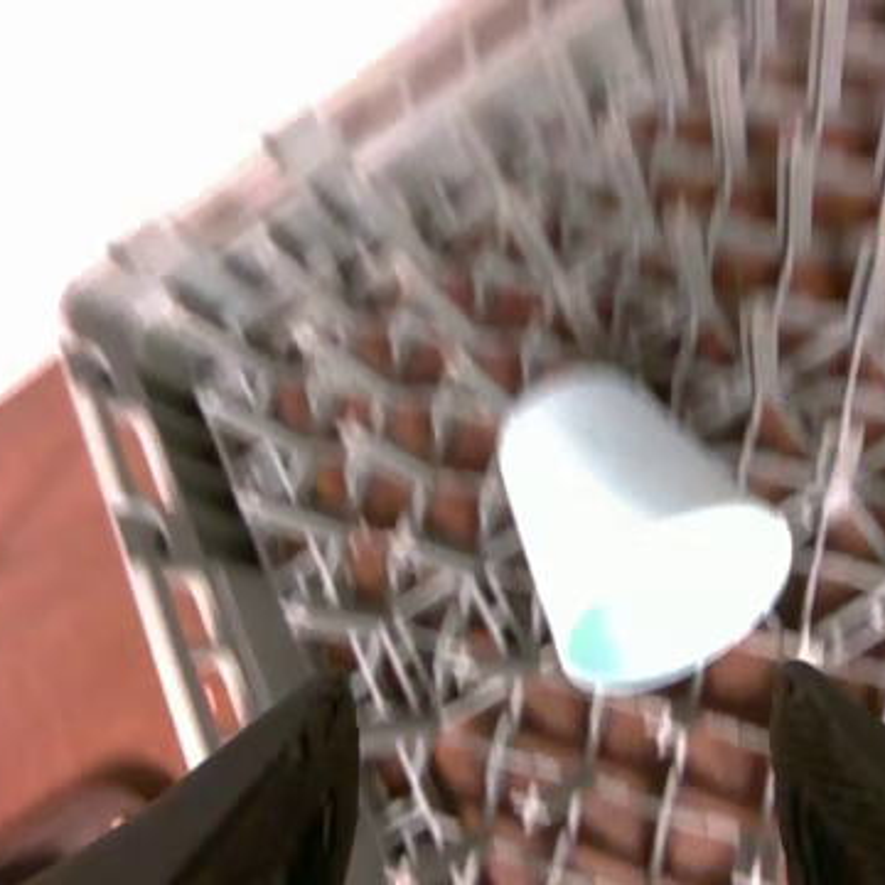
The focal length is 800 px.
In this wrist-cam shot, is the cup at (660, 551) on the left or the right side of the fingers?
right

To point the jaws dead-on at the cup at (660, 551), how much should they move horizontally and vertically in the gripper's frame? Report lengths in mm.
right by 31 mm / down by 51 mm

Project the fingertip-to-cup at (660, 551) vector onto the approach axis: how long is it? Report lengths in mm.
roughly 120 mm

